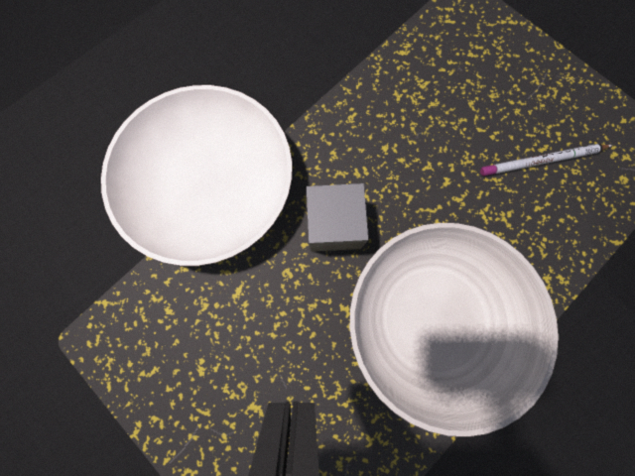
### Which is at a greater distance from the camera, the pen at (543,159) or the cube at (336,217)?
pen

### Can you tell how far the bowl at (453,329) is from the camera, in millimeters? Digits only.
225

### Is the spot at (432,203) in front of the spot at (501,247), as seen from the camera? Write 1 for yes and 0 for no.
0

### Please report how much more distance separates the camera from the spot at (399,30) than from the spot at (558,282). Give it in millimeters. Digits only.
42

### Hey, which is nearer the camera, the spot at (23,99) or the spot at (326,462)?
spot at (326,462)

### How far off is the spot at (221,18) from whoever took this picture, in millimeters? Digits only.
281

